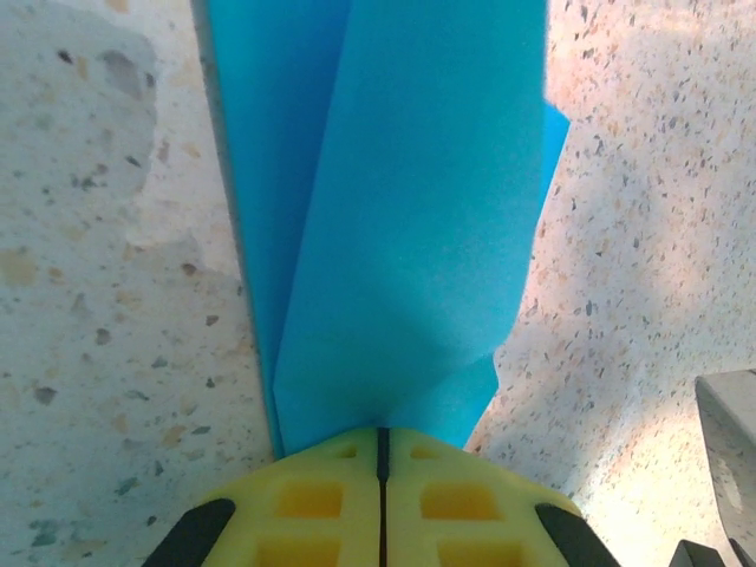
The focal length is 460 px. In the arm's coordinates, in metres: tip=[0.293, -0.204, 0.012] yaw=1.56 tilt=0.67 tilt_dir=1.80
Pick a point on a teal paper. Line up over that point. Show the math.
Teal paper: pixel (410, 265)
Where the gripper would land: (374, 443)
Gap right in the image: about 0.003 m
Gap up in the image: about 0.040 m
Image right, in the arm's axes = (cos(yaw), sin(yaw)) = (cos(1.56), sin(1.56)) = (0.011, 1.000)
Image up, in the arm's axes = (-sin(yaw), cos(yaw)) = (-1.000, 0.011)
Move = gap right * image right + gap up * image up = 0.003 * (0.011, 1.000) + 0.040 * (-1.000, 0.011) = (-0.040, 0.003) m
Goal = tip + move = (0.293, -0.204) + (-0.040, 0.003) = (0.253, -0.201) m
Length of the move = sqrt((-0.040)^2 + 0.003^2) = 0.040 m
Lined up before the move (within 0.02 m)? 0.040 >= 0.02, so no
